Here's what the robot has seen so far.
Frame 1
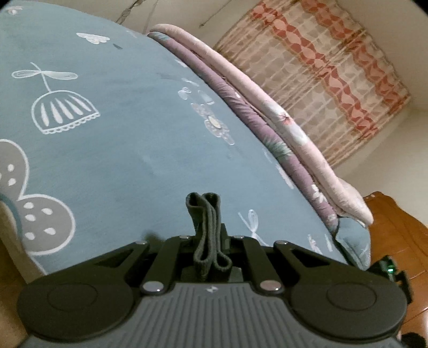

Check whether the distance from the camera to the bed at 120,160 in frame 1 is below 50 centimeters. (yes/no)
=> yes
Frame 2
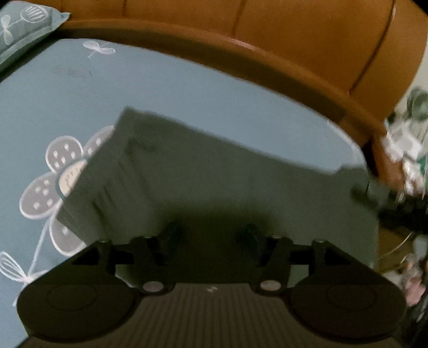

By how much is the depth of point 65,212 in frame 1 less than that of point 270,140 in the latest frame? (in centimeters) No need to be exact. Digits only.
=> 16
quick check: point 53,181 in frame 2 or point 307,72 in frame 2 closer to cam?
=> point 53,181 in frame 2
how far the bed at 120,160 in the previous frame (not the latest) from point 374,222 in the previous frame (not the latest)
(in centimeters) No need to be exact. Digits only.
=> 180
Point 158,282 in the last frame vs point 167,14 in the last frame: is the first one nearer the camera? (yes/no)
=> yes
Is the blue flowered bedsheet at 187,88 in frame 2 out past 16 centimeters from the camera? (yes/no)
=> yes
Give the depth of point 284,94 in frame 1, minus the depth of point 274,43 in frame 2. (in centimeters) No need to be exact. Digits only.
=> 196
